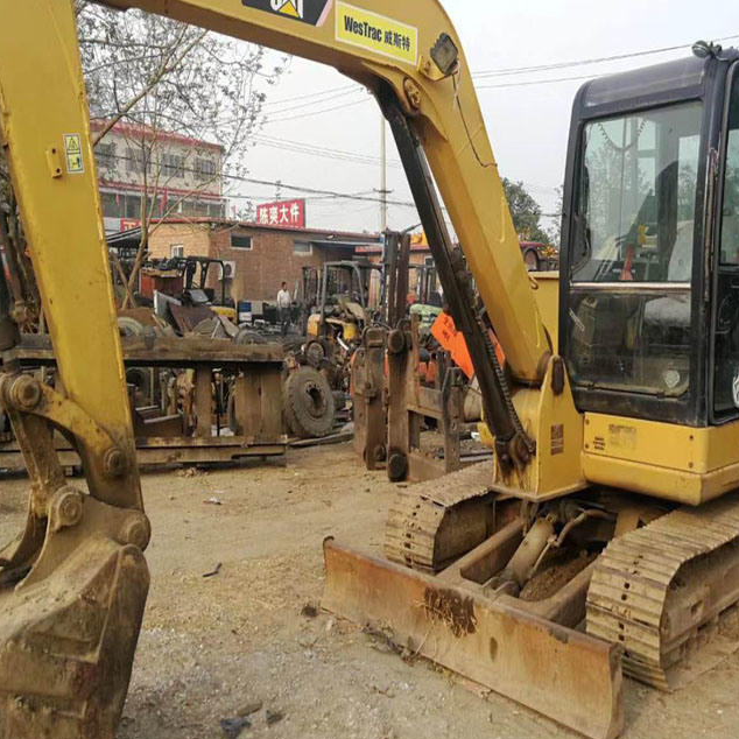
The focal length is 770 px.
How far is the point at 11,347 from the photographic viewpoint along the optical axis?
2.54m

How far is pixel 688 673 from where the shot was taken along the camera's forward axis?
371cm

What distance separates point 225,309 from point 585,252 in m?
14.0

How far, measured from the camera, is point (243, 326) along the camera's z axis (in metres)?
16.0

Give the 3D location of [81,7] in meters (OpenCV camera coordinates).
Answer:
(-4.10, -5.14, 10.83)

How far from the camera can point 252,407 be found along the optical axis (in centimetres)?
821

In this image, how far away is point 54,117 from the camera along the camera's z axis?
8.03ft

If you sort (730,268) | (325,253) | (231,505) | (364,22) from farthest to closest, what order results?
(325,253)
(231,505)
(730,268)
(364,22)

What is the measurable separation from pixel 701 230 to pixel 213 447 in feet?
18.2

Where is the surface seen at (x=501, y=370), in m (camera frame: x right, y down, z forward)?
(0.67, 0.00, 3.87)

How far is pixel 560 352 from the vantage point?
4104 millimetres

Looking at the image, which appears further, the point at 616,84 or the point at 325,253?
the point at 325,253

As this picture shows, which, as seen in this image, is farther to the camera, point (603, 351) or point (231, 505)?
point (231, 505)

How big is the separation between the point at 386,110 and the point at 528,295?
46.2 inches

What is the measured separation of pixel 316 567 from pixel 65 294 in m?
3.16

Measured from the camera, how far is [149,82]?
38.7ft

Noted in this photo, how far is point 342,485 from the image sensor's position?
7435mm

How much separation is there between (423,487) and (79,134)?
2.94 metres

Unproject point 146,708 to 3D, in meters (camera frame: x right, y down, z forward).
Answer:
(-0.94, 1.43, 3.31)

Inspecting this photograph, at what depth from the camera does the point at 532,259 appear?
33.3 ft

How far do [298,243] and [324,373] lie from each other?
828 inches

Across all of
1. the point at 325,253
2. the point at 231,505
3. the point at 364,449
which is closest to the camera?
the point at 231,505

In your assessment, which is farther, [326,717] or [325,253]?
[325,253]
